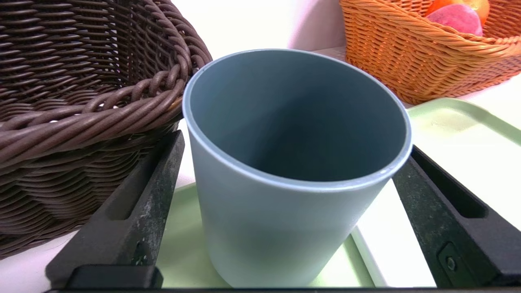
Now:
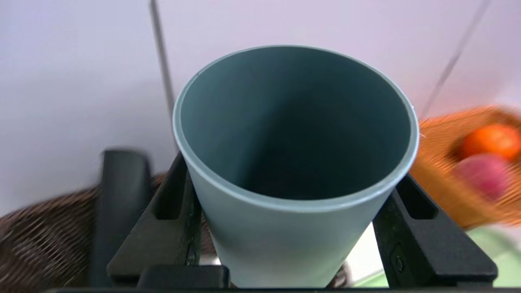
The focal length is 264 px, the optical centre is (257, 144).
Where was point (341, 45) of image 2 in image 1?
out of view
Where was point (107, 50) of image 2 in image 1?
out of view
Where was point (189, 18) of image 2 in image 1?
out of view
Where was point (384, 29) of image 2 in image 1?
out of view
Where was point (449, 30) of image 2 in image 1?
out of view
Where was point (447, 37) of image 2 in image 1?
out of view
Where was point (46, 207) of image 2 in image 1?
out of view
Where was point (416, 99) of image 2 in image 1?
out of view
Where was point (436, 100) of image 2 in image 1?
out of view
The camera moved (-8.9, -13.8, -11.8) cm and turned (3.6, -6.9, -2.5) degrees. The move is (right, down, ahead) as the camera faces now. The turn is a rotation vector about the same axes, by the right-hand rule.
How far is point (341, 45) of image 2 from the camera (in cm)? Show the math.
Same point in image 1: out of view, so can't triangulate
Depth ≈ 28.9 cm
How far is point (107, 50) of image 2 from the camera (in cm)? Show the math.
Same point in image 1: out of view, so can't triangulate
Depth ≈ 20.5 cm
